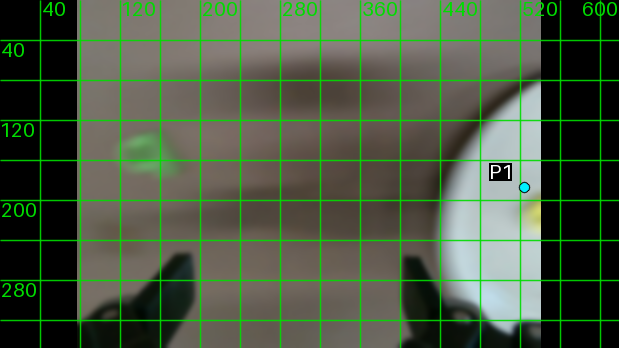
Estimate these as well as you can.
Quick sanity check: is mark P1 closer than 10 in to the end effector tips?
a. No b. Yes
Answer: b. Yes
